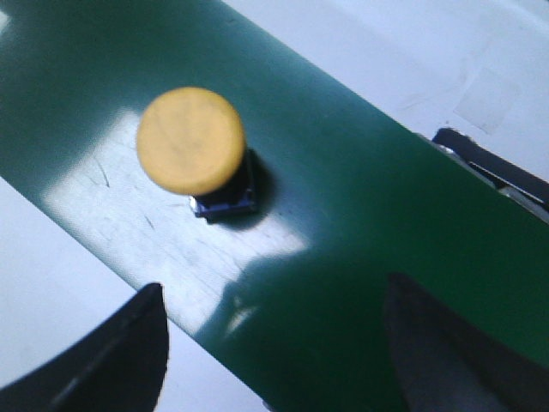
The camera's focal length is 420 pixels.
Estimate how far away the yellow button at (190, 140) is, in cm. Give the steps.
Physical size ≈ 3.5 cm
Opposite edges: (175, 192), (206, 90)
Size in the image = √((206 − 175)² + (192 − 90)²) = 107 px
Distance from the camera = focal length × physical size / size in the image = 420 × 3.5 / 107 = 13.7 cm
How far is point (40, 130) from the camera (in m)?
0.221
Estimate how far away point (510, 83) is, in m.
0.289
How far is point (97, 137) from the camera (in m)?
0.219
